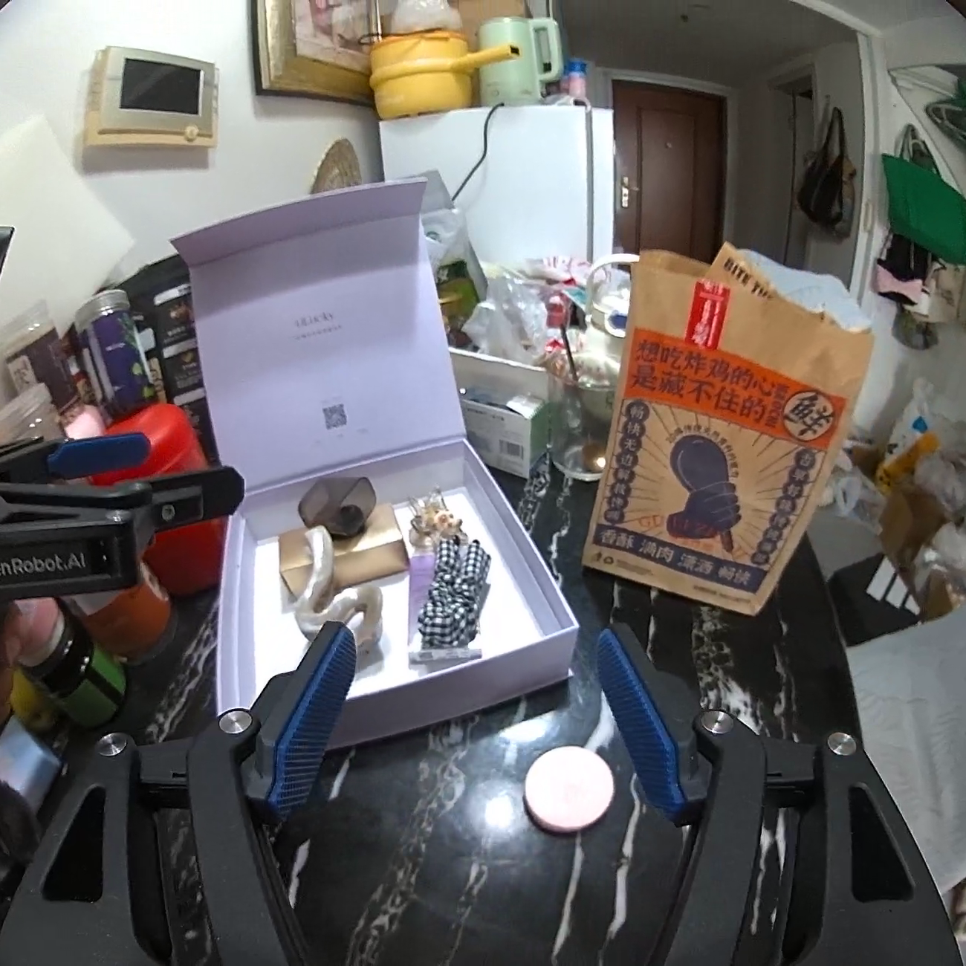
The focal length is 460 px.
The black-and-white checked scrunchie is roughly 3.6 cm across.
When the brown paper bag @ (739, 387) and the black-and-white checked scrunchie are compared by distance to the camera, the closer is the brown paper bag.
